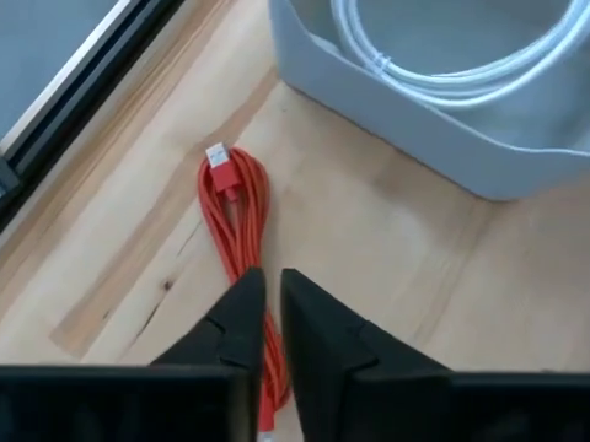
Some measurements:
What's the approach distance from the fingertips to the white bin at x=473, y=30 (cm)? Answer in a sentence.
Measured along the approach axis, the fingertips are short of the white bin at x=473, y=30 by 20.6 centimeters.
vertical distance from gripper axis to the white bin at x=473, y=30 (tool frame) (cm)? Answer in a sentence.
According to the wrist camera, the white bin at x=473, y=30 sits relative to the claw's center line at 8.9 centimeters up.
In which lateral direction, left or right, does the white bin at x=473, y=30 sit relative to the gripper? Answer in a sentence.
The side of the gripper that the white bin at x=473, y=30 is on is the right.
